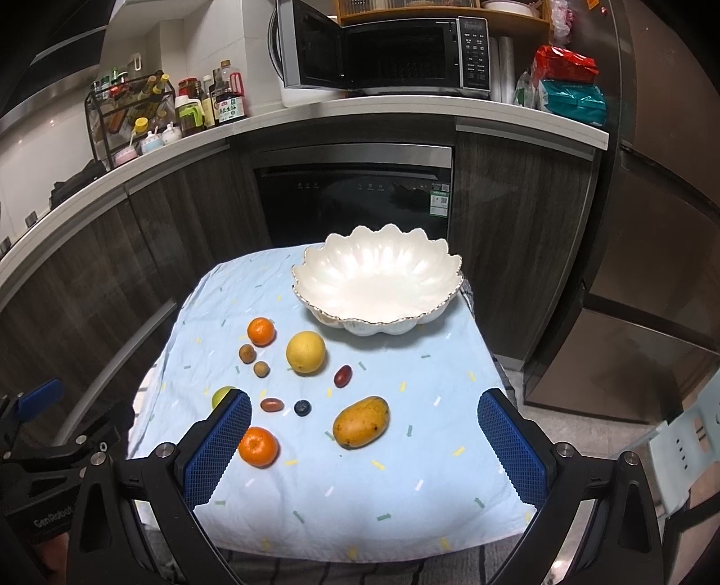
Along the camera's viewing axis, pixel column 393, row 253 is 21.5 inches out.
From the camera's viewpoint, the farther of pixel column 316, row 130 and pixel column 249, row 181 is pixel column 249, row 181.
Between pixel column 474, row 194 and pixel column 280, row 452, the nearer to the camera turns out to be pixel column 280, row 452.
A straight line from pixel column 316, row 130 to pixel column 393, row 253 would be 15.1 inches long.
